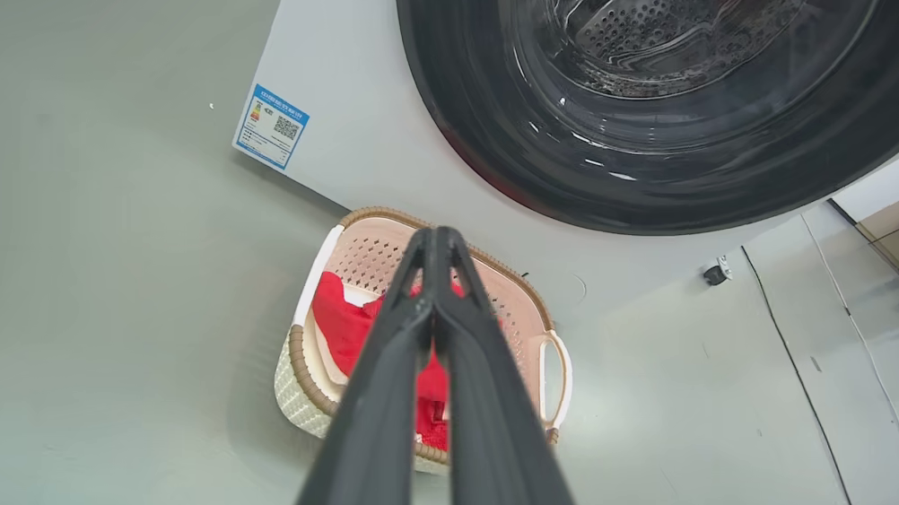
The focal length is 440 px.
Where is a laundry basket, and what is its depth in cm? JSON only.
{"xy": [361, 253], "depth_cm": 52.9}
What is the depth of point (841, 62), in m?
0.372
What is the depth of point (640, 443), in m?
0.768
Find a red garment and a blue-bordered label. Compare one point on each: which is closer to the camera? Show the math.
Red garment: pixel (344, 320), depth ≈ 48.0 cm
Blue-bordered label: pixel (273, 125), depth ≈ 53.6 cm
Depths: 48.0 < 53.6
Closer: red garment
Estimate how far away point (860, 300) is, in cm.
235.9
